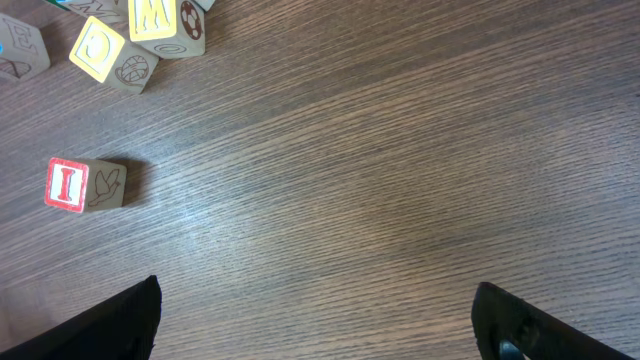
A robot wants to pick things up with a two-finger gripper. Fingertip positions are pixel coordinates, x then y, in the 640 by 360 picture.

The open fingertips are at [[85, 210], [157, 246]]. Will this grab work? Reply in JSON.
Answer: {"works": false, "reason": "finger_hits_object"}

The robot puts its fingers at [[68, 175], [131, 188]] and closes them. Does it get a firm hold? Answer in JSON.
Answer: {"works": true}

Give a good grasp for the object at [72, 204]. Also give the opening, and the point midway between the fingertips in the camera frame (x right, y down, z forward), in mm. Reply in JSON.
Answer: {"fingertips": [[81, 213], [88, 145]], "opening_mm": 47, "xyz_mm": [-157, 0, 218]}

